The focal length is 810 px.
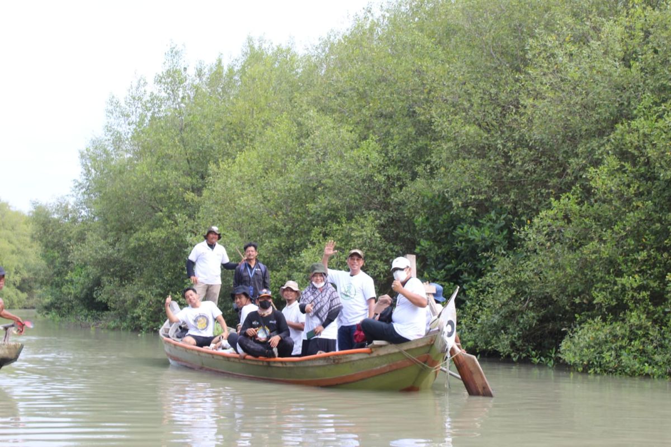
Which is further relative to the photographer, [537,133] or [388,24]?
[388,24]

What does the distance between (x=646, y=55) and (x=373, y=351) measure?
770 centimetres

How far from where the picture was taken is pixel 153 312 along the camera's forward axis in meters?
28.5

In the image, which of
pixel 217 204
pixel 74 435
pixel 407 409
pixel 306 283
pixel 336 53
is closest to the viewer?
pixel 74 435

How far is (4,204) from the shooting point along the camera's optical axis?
69812mm

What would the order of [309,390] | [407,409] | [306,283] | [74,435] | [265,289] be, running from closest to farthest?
[74,435] → [407,409] → [309,390] → [265,289] → [306,283]

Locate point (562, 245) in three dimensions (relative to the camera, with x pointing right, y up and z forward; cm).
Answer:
(380, -36, 1350)

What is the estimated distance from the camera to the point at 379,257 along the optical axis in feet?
60.5

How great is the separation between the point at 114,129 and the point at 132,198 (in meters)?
6.77

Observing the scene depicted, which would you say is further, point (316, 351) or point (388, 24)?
point (388, 24)

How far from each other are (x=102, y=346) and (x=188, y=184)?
35.7ft

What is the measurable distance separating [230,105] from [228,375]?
2102cm

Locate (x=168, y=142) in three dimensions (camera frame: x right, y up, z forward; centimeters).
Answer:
(-624, 301, 3012)

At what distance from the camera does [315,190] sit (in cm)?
2072

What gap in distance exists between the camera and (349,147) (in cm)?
2012

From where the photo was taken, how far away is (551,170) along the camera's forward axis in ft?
50.2

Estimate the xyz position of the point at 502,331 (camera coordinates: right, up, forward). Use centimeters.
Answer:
(300, -194, 1449)

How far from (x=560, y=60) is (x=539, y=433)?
30.5 ft

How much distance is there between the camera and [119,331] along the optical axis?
30.1 metres

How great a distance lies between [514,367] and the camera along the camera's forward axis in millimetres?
13805

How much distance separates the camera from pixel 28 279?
59.9 m

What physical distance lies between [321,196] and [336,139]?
5.06 feet
